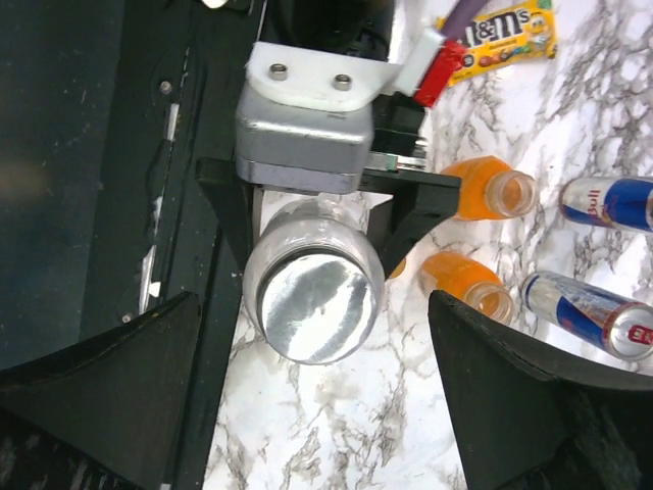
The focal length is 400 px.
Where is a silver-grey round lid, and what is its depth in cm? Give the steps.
Pixel: (318, 305)
Opposite edges: (258, 307), (377, 307)
Size in pixels = 377 - 258 = 119 px
True size: about 5.2 cm
Depth = focal length * true size / size in pixels = 400 * 5.2 / 119 = 17.5 cm
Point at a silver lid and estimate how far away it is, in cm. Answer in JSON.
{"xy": [631, 326], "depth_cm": 33.7}
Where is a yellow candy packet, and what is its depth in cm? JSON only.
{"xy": [517, 33], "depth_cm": 39.3}
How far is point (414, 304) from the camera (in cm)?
45.6
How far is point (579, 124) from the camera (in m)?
0.44
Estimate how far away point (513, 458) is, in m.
0.08
